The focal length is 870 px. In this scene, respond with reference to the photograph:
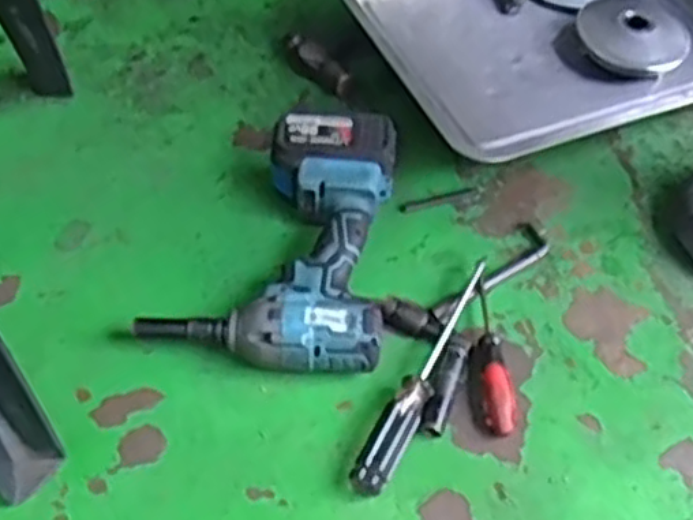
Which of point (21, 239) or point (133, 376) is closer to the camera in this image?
point (133, 376)

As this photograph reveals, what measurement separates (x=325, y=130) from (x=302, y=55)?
0.563 feet

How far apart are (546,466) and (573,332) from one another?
13.2 centimetres

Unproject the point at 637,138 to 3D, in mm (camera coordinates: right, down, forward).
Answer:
(299, -125, 915)

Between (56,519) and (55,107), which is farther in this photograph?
(55,107)

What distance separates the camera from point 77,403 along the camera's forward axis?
2.327ft

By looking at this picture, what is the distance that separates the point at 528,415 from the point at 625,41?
1.517ft

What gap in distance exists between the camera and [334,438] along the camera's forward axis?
700 mm

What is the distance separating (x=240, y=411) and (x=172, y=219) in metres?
0.219

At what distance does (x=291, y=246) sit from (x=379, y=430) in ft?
0.688

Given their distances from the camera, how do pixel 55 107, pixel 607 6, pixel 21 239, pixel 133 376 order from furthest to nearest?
1. pixel 607 6
2. pixel 55 107
3. pixel 21 239
4. pixel 133 376

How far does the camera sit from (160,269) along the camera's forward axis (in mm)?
797

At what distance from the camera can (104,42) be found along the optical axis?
0.990 m

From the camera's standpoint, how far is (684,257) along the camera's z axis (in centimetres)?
81.3

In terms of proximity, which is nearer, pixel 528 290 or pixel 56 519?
pixel 56 519

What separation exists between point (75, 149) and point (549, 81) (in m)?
0.508

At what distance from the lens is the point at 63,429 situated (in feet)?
2.276

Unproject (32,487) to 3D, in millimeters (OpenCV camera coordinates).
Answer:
(-243, 176, 663)

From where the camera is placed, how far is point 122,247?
0.810 meters

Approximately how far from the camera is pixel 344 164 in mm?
785

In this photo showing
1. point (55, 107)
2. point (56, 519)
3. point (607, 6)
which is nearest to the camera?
point (56, 519)

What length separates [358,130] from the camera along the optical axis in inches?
31.62

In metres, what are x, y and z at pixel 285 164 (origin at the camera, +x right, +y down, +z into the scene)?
(-0.056, -0.088, 0.799)
